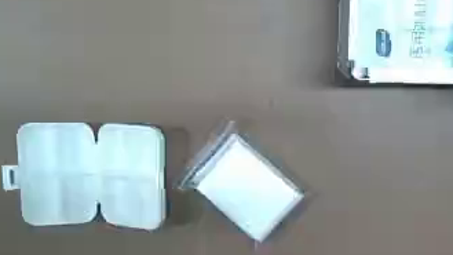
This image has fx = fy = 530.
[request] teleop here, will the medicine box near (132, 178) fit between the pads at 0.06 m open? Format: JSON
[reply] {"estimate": false}
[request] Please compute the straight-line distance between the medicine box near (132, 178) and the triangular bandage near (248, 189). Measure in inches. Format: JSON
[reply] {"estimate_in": 4.9}
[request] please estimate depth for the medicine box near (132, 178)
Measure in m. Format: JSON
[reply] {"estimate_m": 0.565}
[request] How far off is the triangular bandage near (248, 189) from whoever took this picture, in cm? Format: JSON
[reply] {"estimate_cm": 56.0}
